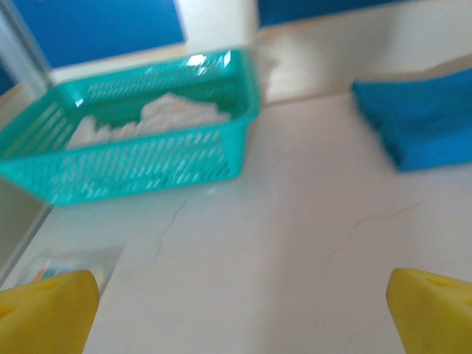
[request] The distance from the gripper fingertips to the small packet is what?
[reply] Roughly 33.5 centimeters.
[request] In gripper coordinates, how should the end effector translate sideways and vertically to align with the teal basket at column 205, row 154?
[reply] Go 4.0 centimeters left and 5.4 centimeters down.
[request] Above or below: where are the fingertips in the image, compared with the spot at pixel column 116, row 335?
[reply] In the image, the fingertips are above the spot at pixel column 116, row 335.
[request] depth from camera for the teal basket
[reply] Around 34.6 centimeters.
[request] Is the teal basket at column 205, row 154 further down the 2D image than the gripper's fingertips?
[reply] No.
